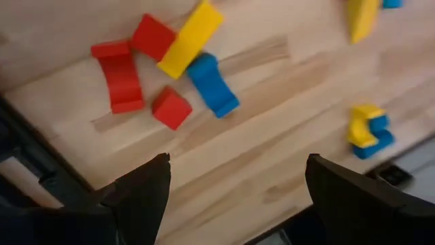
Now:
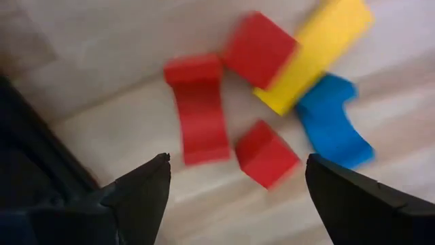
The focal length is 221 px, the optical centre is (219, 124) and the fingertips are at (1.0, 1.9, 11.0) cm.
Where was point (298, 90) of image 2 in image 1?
[185, 64]
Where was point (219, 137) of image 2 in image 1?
[136, 93]
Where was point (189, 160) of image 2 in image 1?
[116, 110]
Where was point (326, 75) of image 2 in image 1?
[205, 54]
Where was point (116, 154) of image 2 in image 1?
[61, 115]
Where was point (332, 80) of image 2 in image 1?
[207, 57]
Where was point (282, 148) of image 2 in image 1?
[183, 103]
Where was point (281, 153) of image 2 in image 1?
[182, 107]
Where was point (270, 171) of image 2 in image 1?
[173, 116]
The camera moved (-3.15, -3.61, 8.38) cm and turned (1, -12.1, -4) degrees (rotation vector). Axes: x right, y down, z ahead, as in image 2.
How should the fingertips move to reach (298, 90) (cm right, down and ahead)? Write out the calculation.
In image 1: (185, 64)
Lens distortion: small
Corrected for the turn = (185, 64) rotated by (-1, 12.1, 4) degrees = (236, 68)
Shift in x = 236 - 298 = -62 px
Pixels from centre = 236 - 219 = 17 px
Depth = (focal length × move right - pixels from centre × move ahead) / shift = (221 × (-3.15) - 17 × 8.38) / (-62) = (-696.15 - 142.46) / (-62) = -838.61 / (-62) = 13.5 cm
Right of the camera = (x - centre x) × depth / focal length = (298 - 219) × 13.5 / 221 = 4.8 cm
Down from the camera = (y - centre y) × depth / focal length = (90 - 124) × 13.5 / 221 = -2.1 cm
Offset = (right, down, depth) - fingertips = (4.8, -2.1, 13.5) - (1.0, 1.9, 11.0) = (3.8, -4.0, 2.5) cm
Is that point where the fingertips would close? no
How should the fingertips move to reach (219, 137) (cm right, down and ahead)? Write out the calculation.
In image 1: (136, 93)
Lens distortion: small
Corrected for the turn = (136, 93) rotated by (-1, 12.1, 4) degrees = (188, 95)
Shift in y = 95 - 137 = -42 px
Pixels from centre = 95 - 124 = -29 px
Depth = (focal length × move down - pixels from centre × move ahead) / shift = (221 × (-3.61) - (-29) × 8.38) / (-42) = (-797.81 - (-243.02)) / (-42) = -554.79 / (-42) = 13.2 cm
Right of the camera = (x - centre x) × depth / focal length = (219 - 219) × 13.2 / 221 = 0.0 cm
Down from the camera = (y - centre y) × depth / focal length = (137 - 124) × 13.2 / 221 = 0.8 cm
Offset = (right, down, depth) - fingertips = (0.0, 0.8, 13.2) - (1.0, 1.9, 11.0) = (-1.0, -1.1, 2.2) cm
Is that point where the fingertips would close? no
